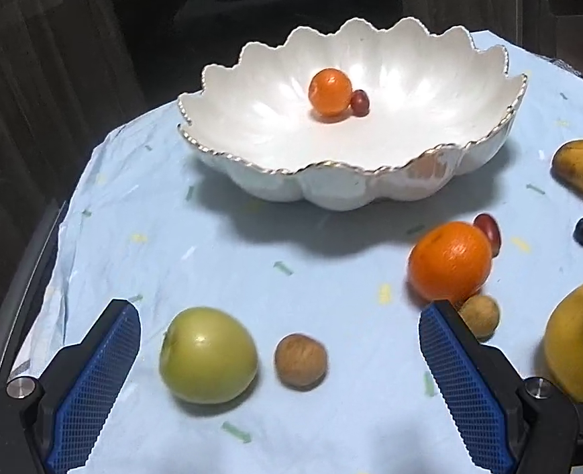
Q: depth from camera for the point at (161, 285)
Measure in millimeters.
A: 265
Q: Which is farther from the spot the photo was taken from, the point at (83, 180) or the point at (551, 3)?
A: point at (551, 3)
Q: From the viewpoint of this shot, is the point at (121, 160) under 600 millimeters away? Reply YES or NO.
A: YES
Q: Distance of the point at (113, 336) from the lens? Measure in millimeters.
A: 94
